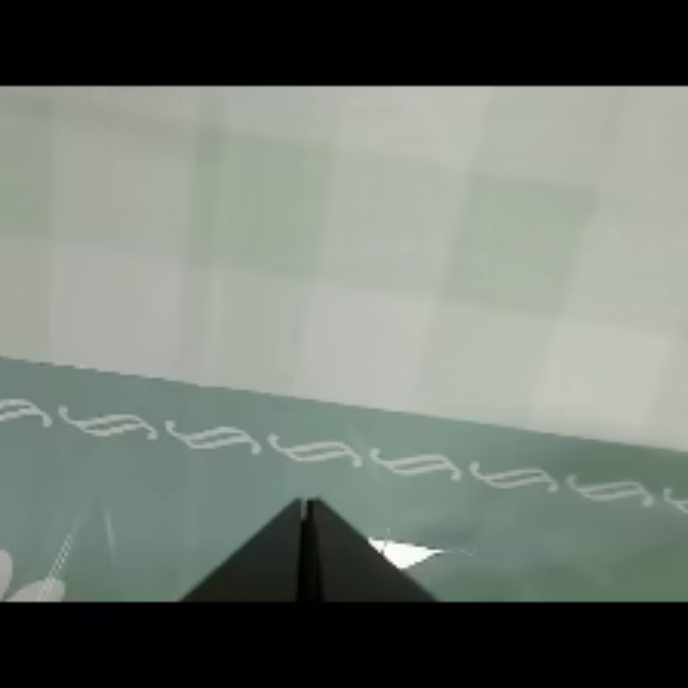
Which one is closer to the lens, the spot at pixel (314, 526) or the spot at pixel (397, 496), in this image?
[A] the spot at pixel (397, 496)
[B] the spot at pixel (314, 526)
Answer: [B] the spot at pixel (314, 526)
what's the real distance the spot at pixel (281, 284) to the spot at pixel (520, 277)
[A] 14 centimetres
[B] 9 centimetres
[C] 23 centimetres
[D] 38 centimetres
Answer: [B] 9 centimetres
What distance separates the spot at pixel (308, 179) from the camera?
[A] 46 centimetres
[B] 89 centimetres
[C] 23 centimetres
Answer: [C] 23 centimetres
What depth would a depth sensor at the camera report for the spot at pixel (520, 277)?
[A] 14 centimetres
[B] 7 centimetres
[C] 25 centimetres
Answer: [C] 25 centimetres
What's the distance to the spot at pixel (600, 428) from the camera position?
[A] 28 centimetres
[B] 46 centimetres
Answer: [A] 28 centimetres
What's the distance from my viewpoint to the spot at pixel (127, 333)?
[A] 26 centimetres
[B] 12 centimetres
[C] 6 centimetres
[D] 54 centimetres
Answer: [A] 26 centimetres
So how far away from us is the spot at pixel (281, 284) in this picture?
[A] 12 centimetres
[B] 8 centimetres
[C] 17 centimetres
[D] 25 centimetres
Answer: [D] 25 centimetres
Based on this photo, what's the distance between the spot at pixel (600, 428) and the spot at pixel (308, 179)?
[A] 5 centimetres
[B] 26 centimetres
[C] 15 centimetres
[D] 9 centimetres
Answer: [C] 15 centimetres
